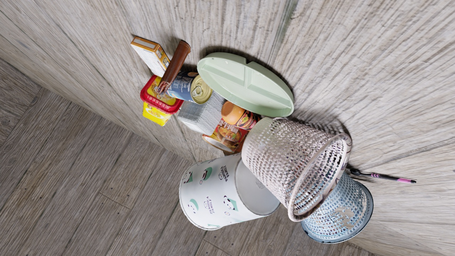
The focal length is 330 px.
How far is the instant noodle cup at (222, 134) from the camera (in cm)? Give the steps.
Opposite edges: (203, 134), (240, 151)
Real size ≈ 12.4 cm
Apparent size = √((240 − 203)² + (151 − 134)²) = 41 px
Distance from the camera = focal length × real size ÷ apparent size = 330 × 12.4 ÷ 41 = 99.8 cm
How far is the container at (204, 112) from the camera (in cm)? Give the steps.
Opposite edges: (214, 91), (194, 131)
Real size ≈ 11.8 cm
Apparent size = √((214 − 194)² + (131 − 91)²) = 45 px
Distance from the camera = focal length × real size ÷ apparent size = 330 × 11.8 ÷ 45 = 86.5 cm
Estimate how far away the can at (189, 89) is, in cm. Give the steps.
Opposite edges: (172, 81), (212, 91)
Real size ≈ 10.3 cm
Apparent size = √((212 − 172)² + (91 − 81)²) = 41 px
Distance from the camera = focal length × real size ÷ apparent size = 330 × 10.3 ÷ 41 = 82.9 cm
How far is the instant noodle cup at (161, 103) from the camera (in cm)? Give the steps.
Opposite edges: (146, 83), (176, 112)
Real size ≈ 12.3 cm
Apparent size = √((176 − 146)² + (112 − 83)²) = 42 px
Distance from the camera = focal length × real size ÷ apparent size = 330 × 12.3 ÷ 42 = 96.6 cm
